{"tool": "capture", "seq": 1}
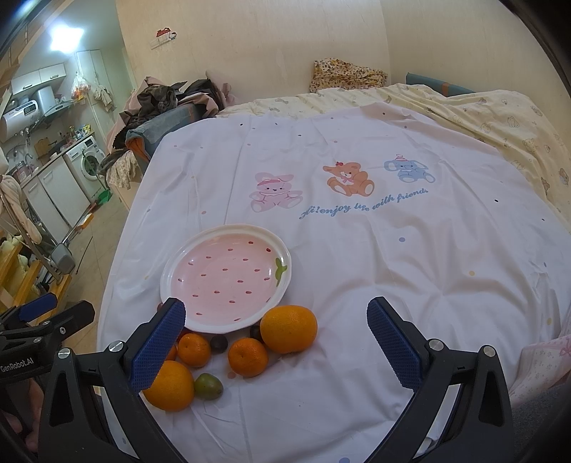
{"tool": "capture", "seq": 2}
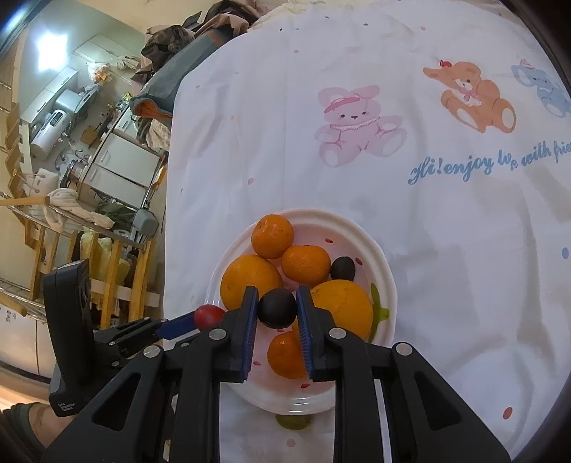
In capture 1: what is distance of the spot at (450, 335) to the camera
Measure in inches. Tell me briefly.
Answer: 6.9in.
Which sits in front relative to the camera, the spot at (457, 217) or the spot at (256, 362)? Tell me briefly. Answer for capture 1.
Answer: The nearer one is the spot at (256, 362).
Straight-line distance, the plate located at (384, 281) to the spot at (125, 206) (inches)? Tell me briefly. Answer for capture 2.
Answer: About 95.1in, straight-line.
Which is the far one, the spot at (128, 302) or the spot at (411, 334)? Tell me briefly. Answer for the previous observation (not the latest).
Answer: The spot at (128, 302) is more distant.
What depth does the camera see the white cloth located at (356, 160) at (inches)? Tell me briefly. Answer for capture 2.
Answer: Close to 8.4in.
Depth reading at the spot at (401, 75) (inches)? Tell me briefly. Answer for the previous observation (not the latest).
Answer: I'd estimate 45.9in.
